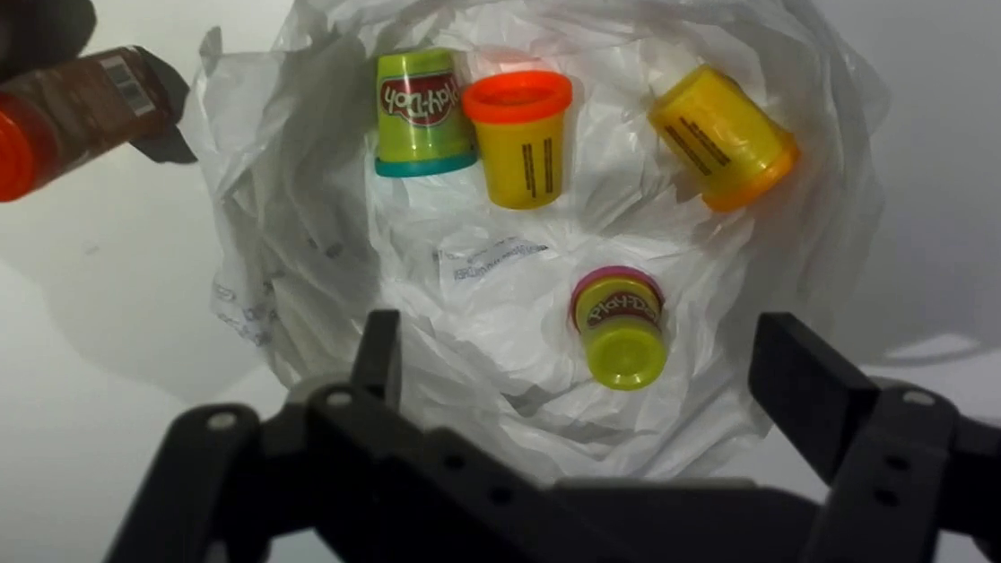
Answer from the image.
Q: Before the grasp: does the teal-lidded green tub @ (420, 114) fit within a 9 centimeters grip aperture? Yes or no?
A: yes
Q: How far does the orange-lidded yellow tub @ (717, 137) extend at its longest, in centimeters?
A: 6.3 centimeters
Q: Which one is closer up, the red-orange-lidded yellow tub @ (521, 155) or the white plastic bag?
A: the red-orange-lidded yellow tub
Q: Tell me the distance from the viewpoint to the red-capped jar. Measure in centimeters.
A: 28.6 centimeters
